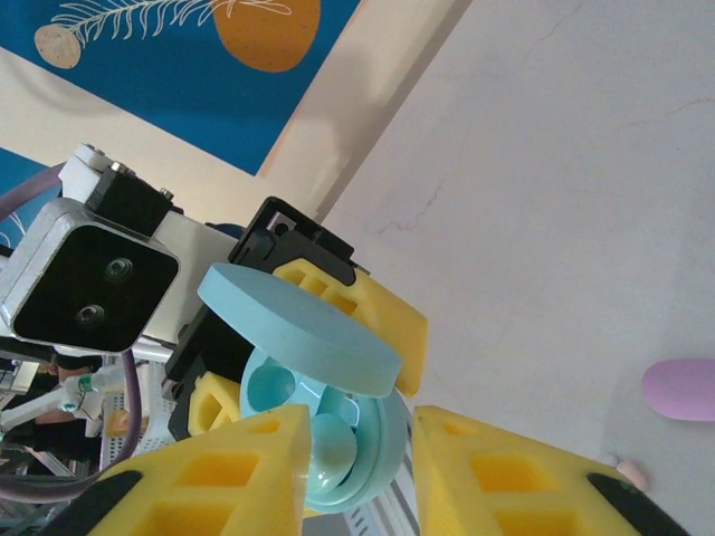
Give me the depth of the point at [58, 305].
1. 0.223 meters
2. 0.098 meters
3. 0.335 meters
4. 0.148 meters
4. 0.148 meters
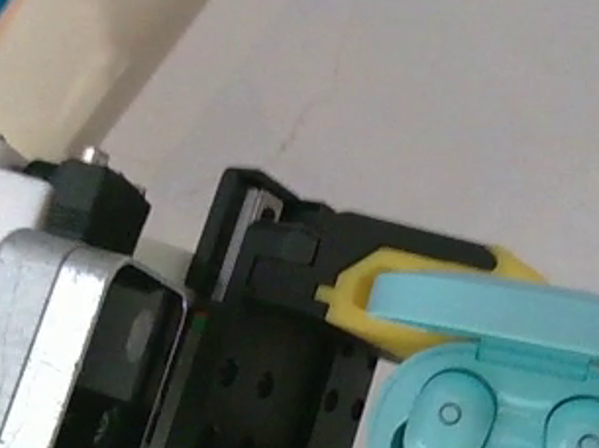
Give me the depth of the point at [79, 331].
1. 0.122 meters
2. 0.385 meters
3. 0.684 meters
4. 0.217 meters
1. 0.122 meters
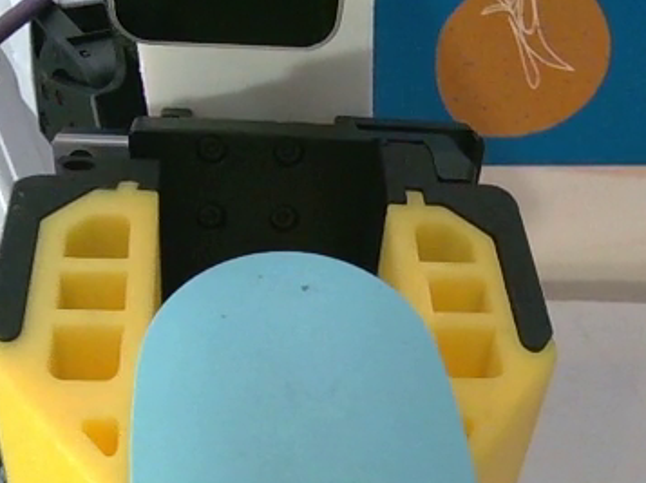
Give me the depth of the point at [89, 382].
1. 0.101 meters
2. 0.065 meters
1. 0.101 meters
